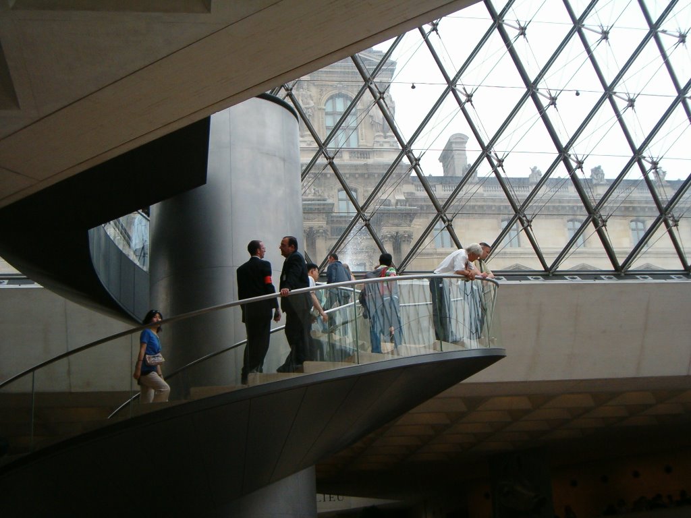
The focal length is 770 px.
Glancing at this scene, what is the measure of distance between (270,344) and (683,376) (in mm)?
14010

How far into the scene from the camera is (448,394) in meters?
19.1

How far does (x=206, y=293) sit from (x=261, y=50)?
701cm

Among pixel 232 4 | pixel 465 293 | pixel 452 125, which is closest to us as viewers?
pixel 232 4

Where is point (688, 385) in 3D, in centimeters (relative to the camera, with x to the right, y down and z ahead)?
(915, 338, 2042)

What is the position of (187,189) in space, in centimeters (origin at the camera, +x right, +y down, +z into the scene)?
(-274, -122, 1332)

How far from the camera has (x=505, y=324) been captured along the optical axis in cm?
1873

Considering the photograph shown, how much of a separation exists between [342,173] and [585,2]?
9601 millimetres

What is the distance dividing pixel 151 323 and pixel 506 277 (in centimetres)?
1340

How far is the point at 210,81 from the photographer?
22.8ft

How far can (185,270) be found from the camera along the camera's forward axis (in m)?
13.2

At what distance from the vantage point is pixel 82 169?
27.4 feet

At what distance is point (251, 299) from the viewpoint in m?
9.98

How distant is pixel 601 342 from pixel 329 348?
37.4 ft

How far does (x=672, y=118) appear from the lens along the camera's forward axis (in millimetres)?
23469

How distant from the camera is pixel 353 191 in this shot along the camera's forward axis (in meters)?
21.3

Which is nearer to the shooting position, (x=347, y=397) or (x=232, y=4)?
(x=232, y=4)

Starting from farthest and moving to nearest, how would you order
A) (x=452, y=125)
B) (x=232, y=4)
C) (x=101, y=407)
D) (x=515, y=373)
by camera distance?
(x=452, y=125), (x=515, y=373), (x=101, y=407), (x=232, y=4)

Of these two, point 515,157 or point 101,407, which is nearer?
point 101,407

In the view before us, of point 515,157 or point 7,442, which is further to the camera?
point 515,157

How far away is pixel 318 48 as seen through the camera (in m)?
6.64

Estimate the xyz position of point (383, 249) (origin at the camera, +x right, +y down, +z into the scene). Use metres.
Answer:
(1.05, -0.27, 21.12)

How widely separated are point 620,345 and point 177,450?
1307cm
